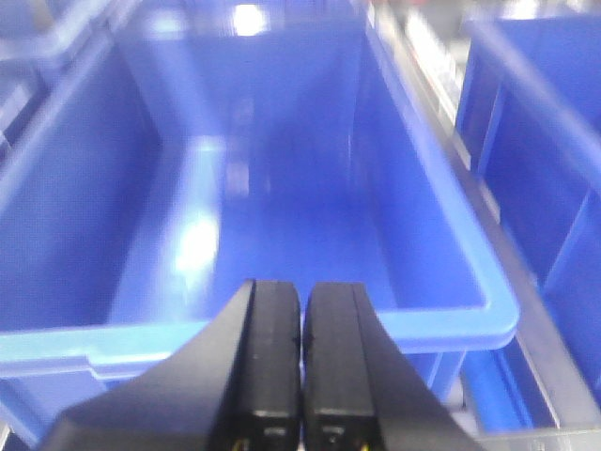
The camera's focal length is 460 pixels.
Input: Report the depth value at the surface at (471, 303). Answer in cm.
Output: 28.8
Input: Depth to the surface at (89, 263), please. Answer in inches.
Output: 18.6
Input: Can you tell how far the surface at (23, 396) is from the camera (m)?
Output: 0.306
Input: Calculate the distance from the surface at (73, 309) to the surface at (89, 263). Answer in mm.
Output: 54
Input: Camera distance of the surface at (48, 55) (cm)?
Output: 51.3
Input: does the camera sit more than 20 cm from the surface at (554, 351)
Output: yes
